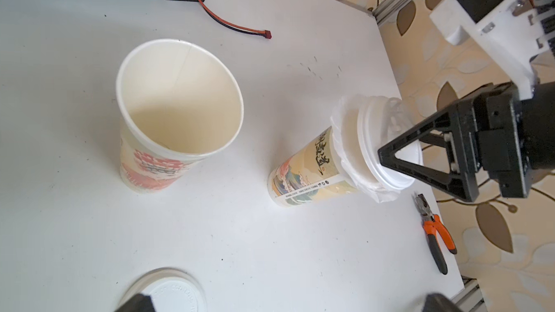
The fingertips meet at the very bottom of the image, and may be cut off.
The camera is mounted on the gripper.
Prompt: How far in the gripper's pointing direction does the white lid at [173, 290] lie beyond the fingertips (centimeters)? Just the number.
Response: 13.2

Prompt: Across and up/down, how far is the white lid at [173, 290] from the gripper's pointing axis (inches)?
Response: left: 4.7 and down: 6.3

